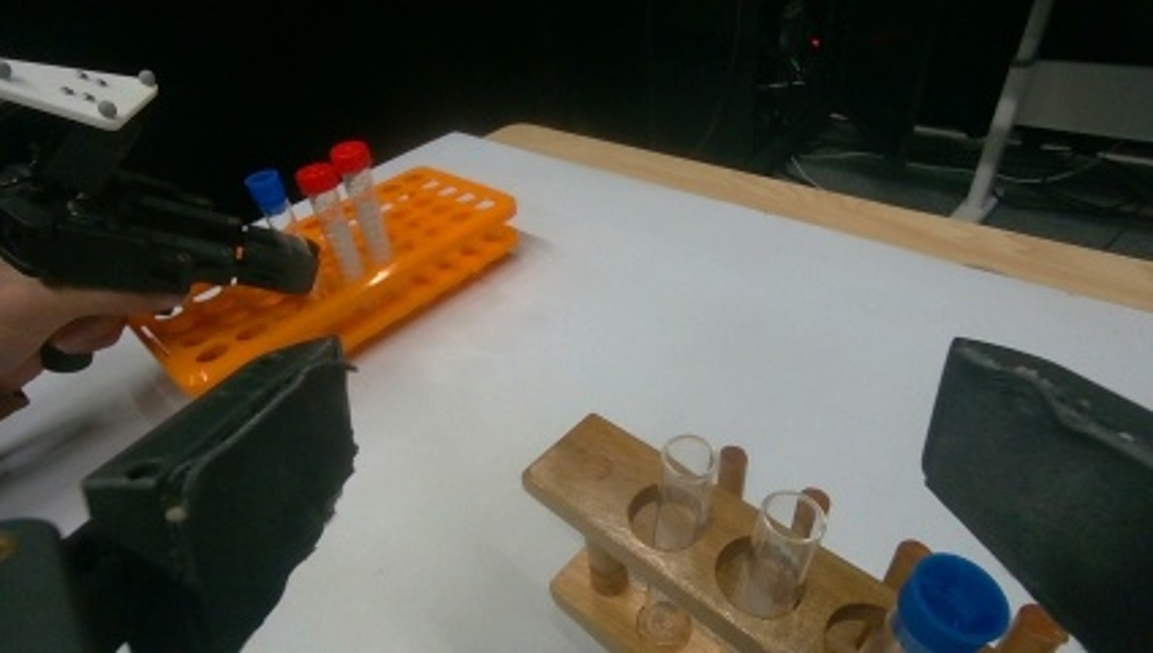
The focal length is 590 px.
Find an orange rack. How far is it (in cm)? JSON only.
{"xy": [235, 322], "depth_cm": 35.1}
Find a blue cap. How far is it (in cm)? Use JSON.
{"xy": [950, 602], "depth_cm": 11.0}
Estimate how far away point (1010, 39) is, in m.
1.706
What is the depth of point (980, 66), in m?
1.781
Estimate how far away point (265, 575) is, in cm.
6.8
